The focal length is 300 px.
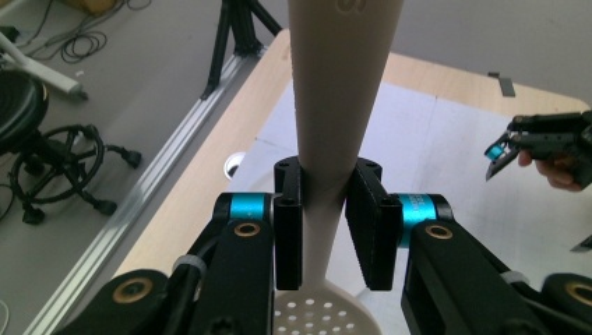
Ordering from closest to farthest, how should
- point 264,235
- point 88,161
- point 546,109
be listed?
point 264,235 → point 546,109 → point 88,161

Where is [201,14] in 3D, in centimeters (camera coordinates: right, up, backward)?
(-53.2, 86.2, -169.8)

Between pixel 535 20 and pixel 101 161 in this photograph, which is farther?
pixel 535 20

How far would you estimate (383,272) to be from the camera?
0.269 ft

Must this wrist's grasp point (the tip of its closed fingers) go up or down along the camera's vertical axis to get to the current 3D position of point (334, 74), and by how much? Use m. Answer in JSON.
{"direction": "up", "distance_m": 0.027}

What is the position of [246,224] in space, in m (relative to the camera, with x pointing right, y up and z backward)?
(-0.012, -0.013, -0.071)

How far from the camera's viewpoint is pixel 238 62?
1499 millimetres

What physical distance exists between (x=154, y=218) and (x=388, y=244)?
45.2 cm

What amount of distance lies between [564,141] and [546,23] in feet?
5.746

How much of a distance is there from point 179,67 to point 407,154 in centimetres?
136.3

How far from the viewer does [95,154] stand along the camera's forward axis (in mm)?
1121

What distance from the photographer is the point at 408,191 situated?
1.447 feet

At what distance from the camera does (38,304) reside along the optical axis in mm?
1002

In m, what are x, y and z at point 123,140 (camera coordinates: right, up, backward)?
(-0.745, 0.118, -1.301)

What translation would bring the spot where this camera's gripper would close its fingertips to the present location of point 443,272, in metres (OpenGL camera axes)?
(0.018, -0.012, 0.057)

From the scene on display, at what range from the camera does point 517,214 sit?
0.419m

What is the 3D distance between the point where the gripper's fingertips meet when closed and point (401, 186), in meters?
0.364

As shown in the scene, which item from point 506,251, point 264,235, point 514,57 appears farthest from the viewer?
point 514,57

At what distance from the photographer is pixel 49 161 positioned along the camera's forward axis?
41.49 inches

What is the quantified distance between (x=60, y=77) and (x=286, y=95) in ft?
4.570

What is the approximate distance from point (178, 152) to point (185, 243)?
91.4 cm

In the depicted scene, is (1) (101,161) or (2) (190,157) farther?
(2) (190,157)

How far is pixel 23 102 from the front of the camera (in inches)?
32.89

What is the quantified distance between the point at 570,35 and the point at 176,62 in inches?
76.65

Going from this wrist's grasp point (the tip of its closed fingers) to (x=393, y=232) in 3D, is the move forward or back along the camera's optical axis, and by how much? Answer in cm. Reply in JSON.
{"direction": "back", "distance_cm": 3.7}

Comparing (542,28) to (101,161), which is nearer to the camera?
(101,161)

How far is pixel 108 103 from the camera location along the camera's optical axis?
1.403m
